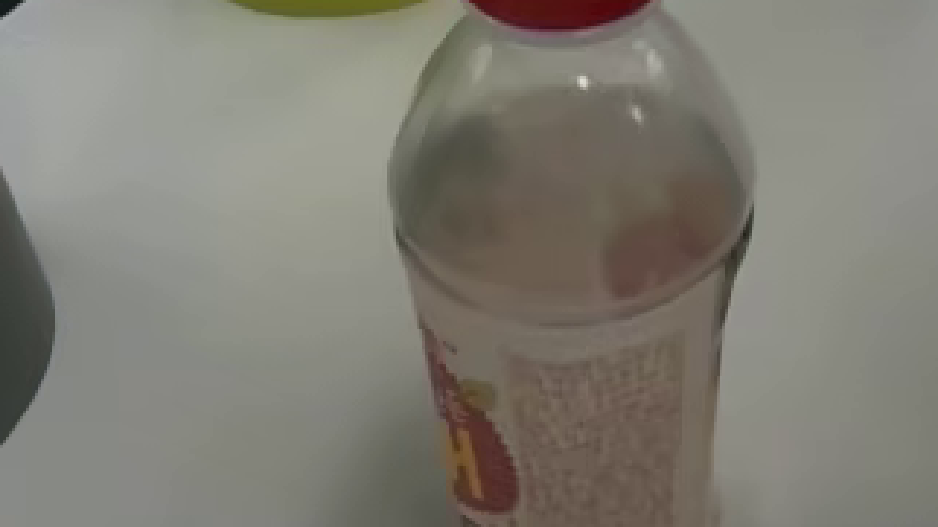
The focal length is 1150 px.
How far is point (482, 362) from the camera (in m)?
0.21
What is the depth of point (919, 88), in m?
0.46
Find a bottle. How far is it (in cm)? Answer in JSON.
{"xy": [572, 216], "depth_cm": 18.8}
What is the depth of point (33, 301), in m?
0.37
